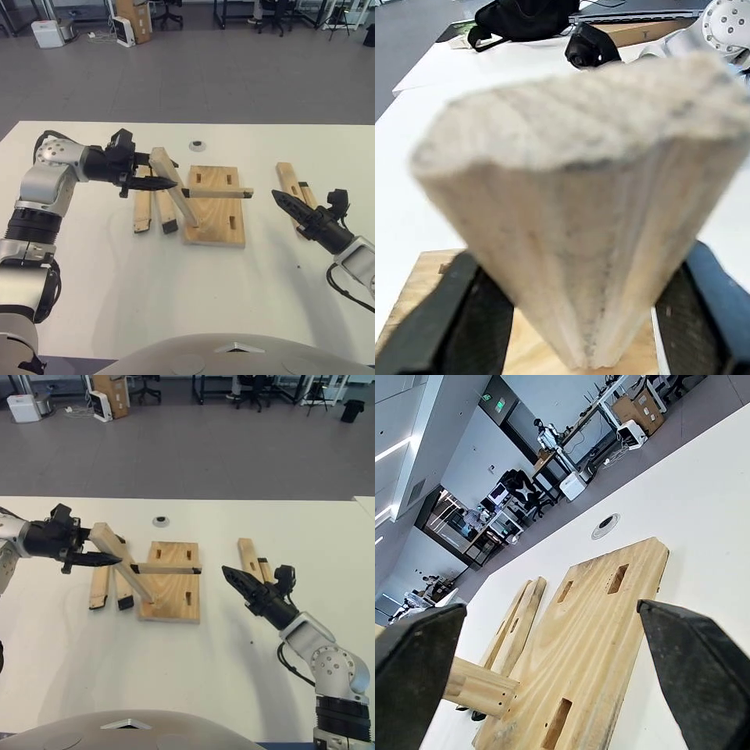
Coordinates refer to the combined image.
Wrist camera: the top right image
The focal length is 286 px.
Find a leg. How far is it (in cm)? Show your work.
Pixel: (590, 219)
Opposite edges: (487, 270), (727, 67)
Size in the image = sqrt((727 - 487)**2 + (270 - 67)**2) = 314 px
Actual size ~ 6.0 cm
Depth = focal length * actual size / size in the image = 286 * 6.0 / 314 = 5.5 cm
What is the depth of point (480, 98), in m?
0.055
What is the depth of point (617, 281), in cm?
6.4
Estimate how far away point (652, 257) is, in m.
0.060
